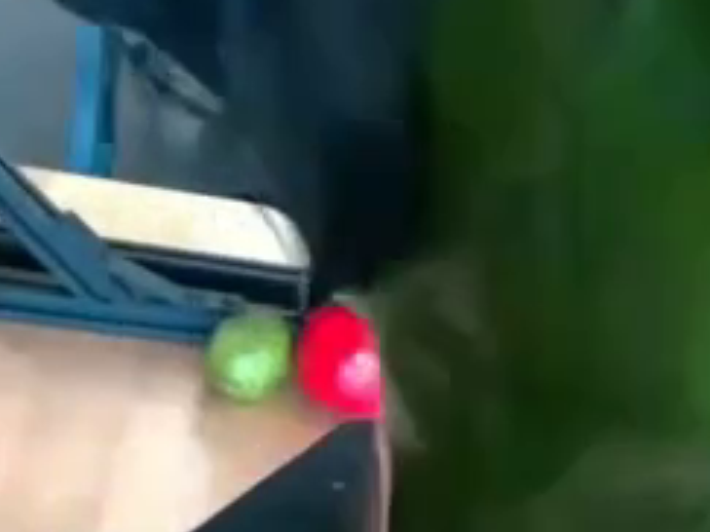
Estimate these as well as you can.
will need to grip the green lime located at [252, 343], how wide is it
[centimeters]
4.3

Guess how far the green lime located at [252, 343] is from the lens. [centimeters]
51.6

